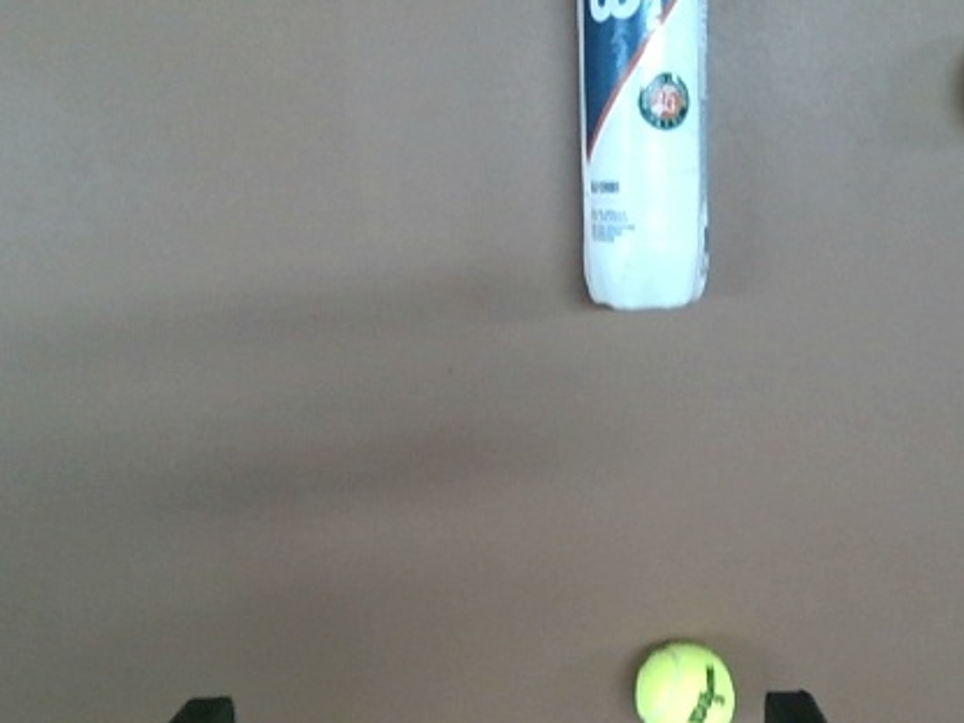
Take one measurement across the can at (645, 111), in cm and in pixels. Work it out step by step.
Actual size ≈ 7.0 cm
Edge pixels: (580, 111), (705, 111)
Size in the image = 705 - 580 = 125 px
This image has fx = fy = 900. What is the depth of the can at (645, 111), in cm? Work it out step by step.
Depth = focal length × actual size / size in the image = 900 × 7.0 / 125 = 50.4 cm
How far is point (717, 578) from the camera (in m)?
0.636
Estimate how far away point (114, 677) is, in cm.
65.7
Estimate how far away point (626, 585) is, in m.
0.637
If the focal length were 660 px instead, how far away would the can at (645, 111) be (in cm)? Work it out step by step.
Depth = focal length × actual size / size in the image = 660 × 7.0 / 125 = 37.0 cm
